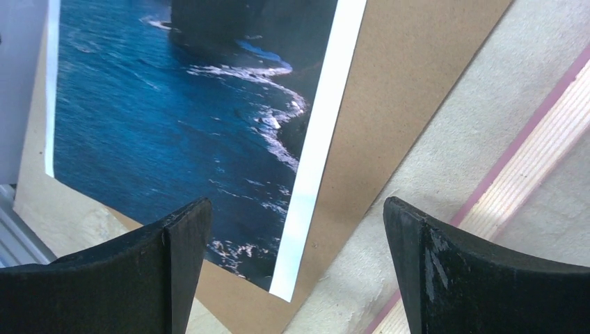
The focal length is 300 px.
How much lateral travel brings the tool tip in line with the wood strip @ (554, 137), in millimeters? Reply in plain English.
The side offset from the fingertips to the wood strip @ (554, 137) works out to 120 millimeters to the right.
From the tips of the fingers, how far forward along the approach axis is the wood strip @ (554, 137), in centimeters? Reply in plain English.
The forward offset of the wood strip @ (554, 137) from the gripper's fingertips along the gripper's axis is 1.8 centimeters.
